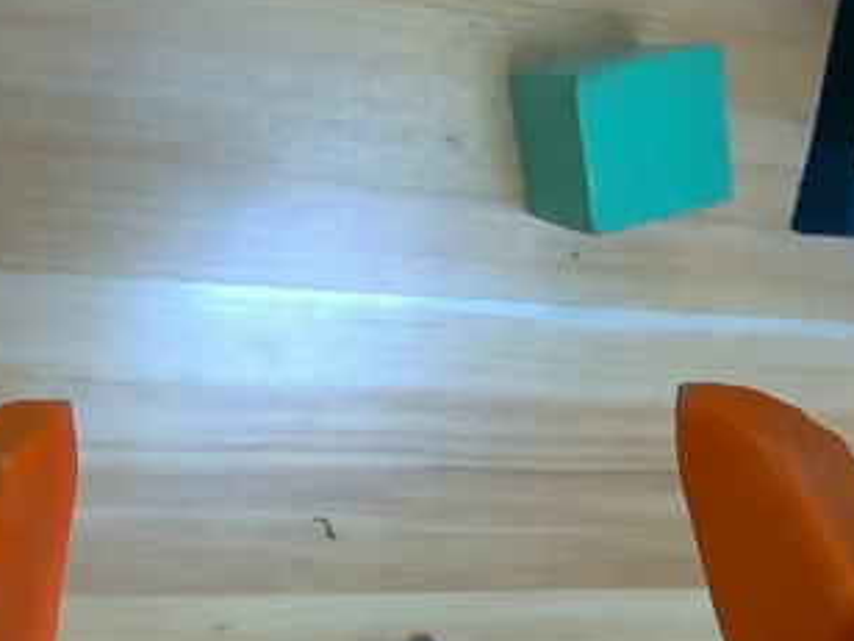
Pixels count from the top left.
Would the teal-green cube seen at column 625, row 142 make it through a 2cm-wide passage?
no

